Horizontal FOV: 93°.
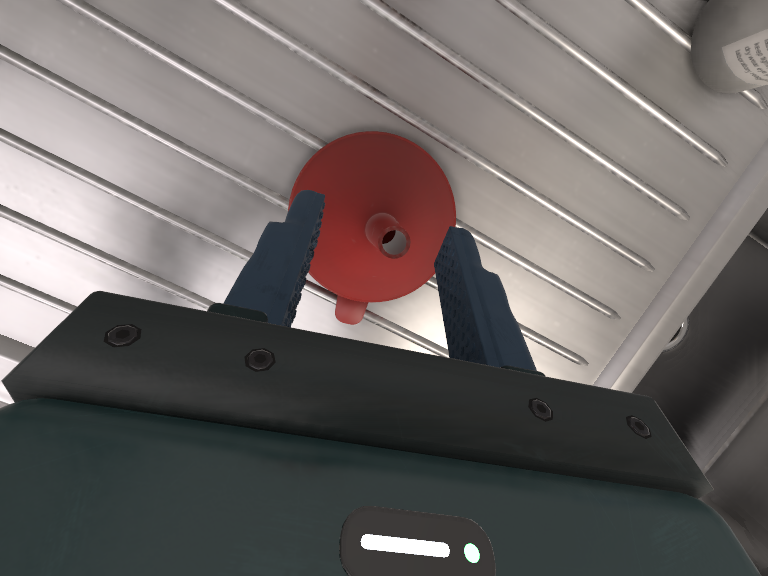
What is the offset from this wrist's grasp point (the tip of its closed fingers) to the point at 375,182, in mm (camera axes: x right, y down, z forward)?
(-4, -34, 48)

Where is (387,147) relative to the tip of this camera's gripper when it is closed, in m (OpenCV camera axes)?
(0.003, -0.063, 0.073)

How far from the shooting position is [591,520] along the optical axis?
0.052m

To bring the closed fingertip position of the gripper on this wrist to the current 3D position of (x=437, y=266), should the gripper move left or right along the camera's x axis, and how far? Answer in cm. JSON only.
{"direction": "right", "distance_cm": 2.3}

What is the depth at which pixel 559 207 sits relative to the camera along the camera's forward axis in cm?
26.3

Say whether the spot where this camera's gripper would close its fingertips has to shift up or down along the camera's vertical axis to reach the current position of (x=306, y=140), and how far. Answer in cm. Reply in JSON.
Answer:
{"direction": "up", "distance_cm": 7.3}

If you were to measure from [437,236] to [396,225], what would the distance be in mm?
102

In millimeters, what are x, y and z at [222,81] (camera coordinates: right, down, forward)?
(-101, -129, 227)

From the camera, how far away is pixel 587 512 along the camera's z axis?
0.172ft

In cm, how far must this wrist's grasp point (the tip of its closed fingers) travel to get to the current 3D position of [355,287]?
9.4

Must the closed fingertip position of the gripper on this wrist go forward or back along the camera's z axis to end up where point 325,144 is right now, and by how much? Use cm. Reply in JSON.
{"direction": "forward", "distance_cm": 8.8}

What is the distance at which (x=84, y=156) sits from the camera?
0.754ft

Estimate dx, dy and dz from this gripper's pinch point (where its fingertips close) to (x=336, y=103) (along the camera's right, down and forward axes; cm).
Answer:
(-3.0, -9.6, 8.5)

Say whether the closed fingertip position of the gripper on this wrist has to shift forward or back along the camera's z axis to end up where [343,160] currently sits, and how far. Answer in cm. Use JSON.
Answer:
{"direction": "forward", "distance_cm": 6.7}

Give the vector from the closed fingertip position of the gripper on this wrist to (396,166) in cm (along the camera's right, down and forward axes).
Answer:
(0.8, -4.8, 6.2)

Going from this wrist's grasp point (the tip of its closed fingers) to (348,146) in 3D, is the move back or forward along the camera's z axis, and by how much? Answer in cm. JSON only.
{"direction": "forward", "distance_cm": 7.5}

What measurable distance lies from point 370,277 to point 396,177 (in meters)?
0.061

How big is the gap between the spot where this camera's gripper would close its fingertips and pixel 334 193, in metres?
0.069

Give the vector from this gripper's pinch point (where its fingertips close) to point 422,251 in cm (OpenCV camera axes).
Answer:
(2.4, 0.1, 7.0)

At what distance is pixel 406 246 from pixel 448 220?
118mm
